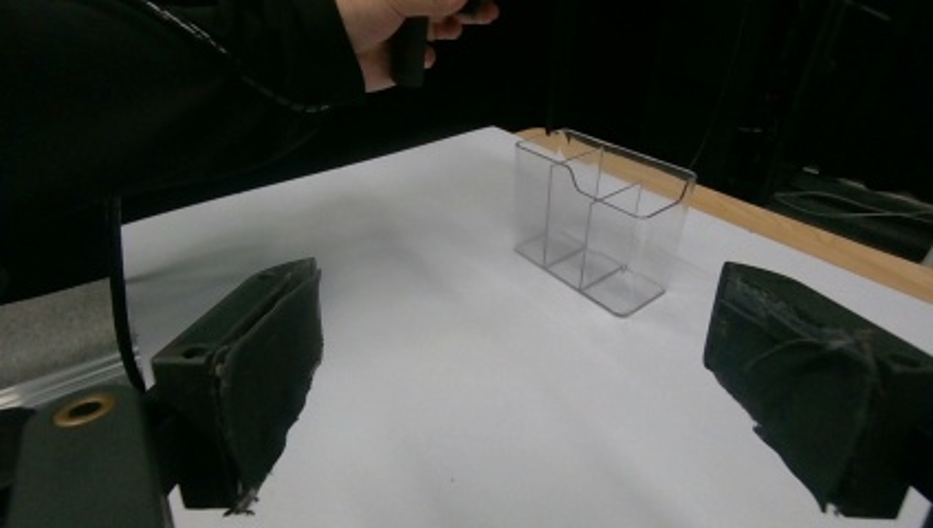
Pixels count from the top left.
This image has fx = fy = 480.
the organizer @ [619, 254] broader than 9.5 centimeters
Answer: yes
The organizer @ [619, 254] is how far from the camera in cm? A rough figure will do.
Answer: Its depth is about 34 centimeters.
